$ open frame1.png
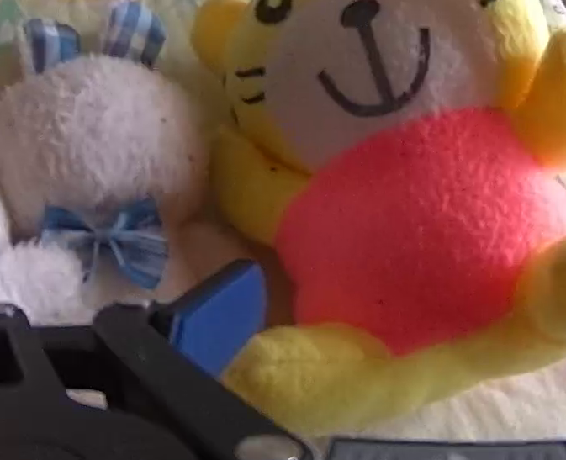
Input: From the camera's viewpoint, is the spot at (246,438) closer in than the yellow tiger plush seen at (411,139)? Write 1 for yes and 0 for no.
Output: 1
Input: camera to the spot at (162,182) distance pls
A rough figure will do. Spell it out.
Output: Eight inches.
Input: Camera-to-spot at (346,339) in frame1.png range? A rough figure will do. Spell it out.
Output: Seven inches.
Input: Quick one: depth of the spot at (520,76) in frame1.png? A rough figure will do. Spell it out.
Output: Seven inches.
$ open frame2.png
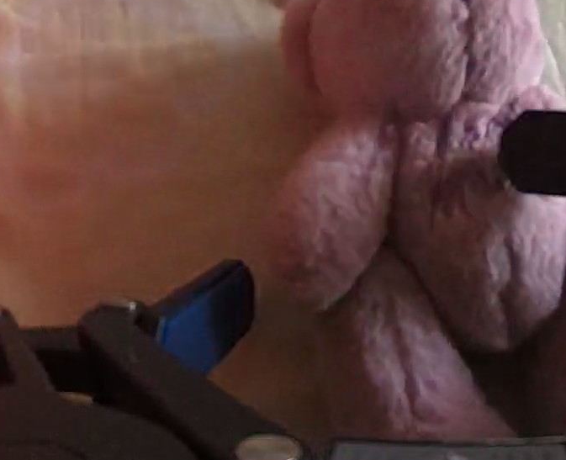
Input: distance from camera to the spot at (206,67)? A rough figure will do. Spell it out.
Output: Seven inches.
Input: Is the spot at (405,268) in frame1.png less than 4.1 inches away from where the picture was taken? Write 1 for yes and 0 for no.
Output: 0
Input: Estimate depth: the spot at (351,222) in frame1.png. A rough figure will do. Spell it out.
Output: Seven inches.
